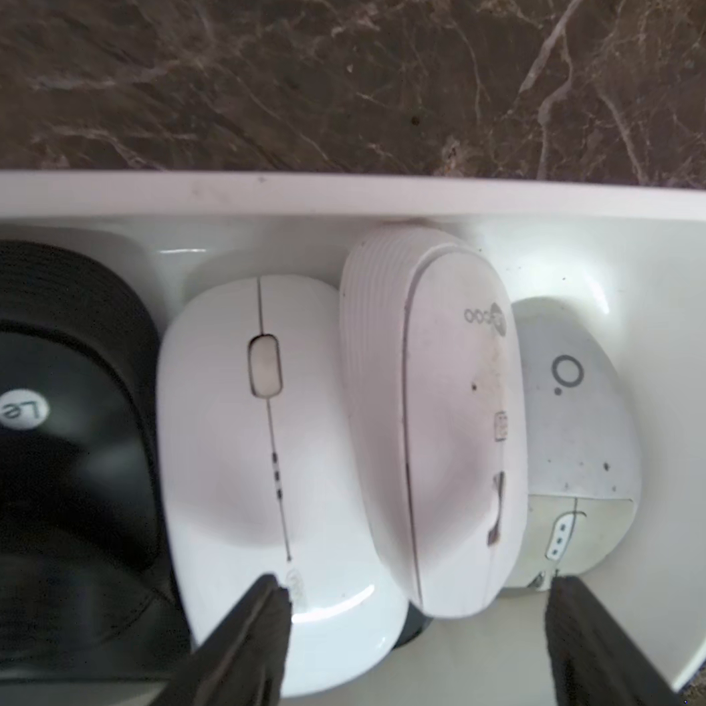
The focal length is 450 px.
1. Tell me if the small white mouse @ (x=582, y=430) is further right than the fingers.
Yes.
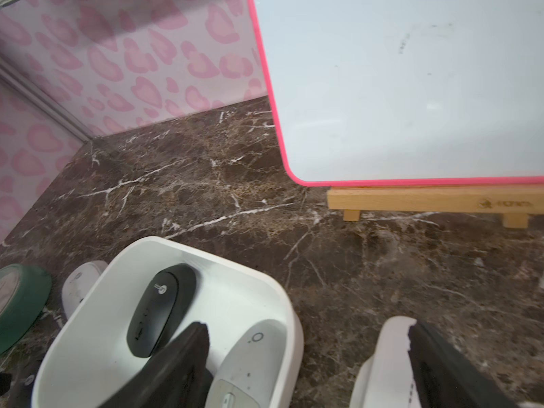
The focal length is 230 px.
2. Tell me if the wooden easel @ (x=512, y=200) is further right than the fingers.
Yes.
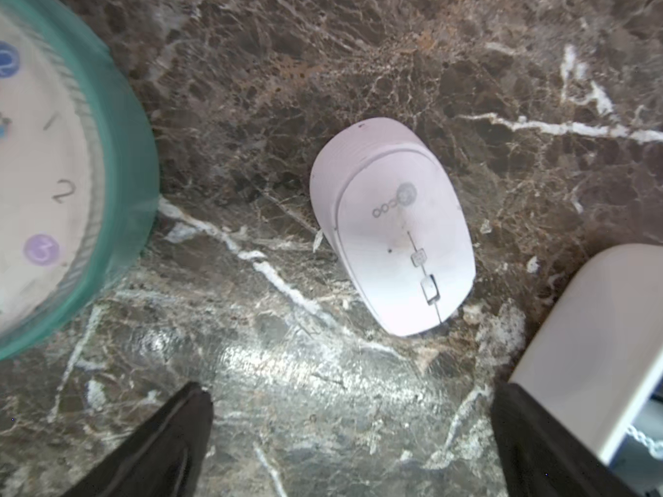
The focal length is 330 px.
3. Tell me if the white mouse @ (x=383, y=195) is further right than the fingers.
Yes.
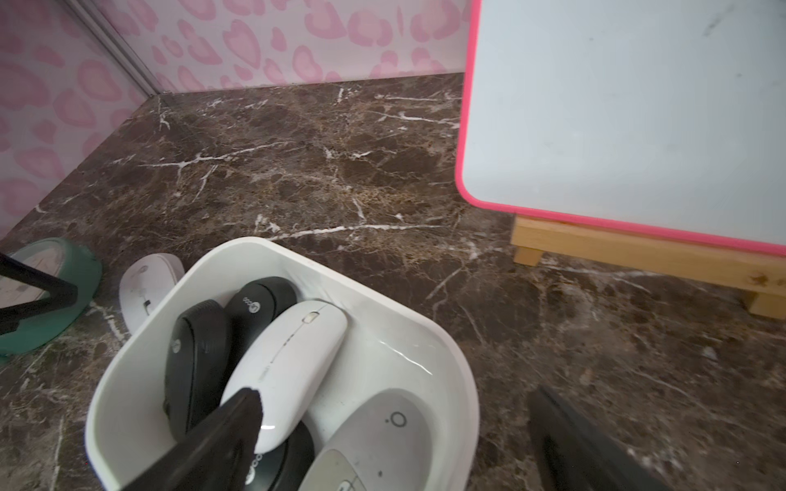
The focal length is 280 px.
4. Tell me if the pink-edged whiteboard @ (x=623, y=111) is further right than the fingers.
Yes.
